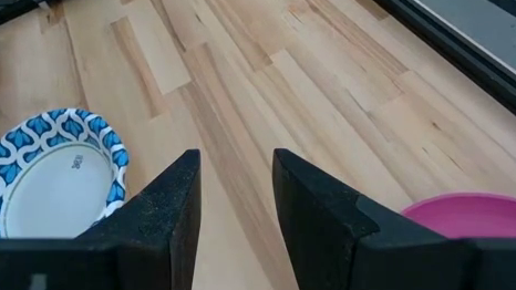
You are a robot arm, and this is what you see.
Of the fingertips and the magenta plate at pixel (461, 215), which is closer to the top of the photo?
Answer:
The fingertips.
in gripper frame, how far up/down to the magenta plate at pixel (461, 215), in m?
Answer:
Down: 0.130 meters.
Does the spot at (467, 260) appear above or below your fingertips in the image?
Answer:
Below.
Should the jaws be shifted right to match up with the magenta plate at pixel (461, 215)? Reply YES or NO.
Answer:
YES.
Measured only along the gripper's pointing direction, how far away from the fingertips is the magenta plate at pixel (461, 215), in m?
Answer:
~0.139 meters.
